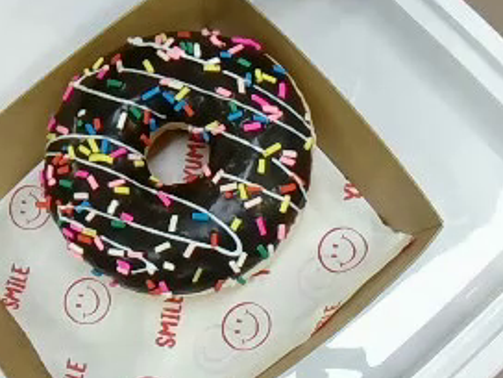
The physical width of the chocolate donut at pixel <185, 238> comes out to 0.088 meters.
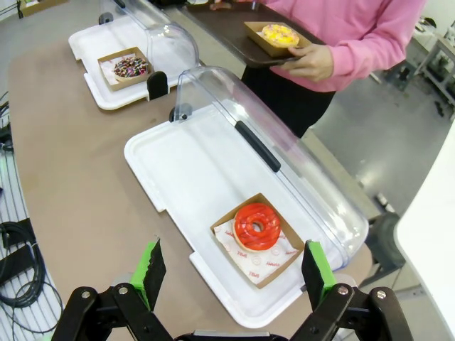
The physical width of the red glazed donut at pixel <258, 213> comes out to 0.089 meters.
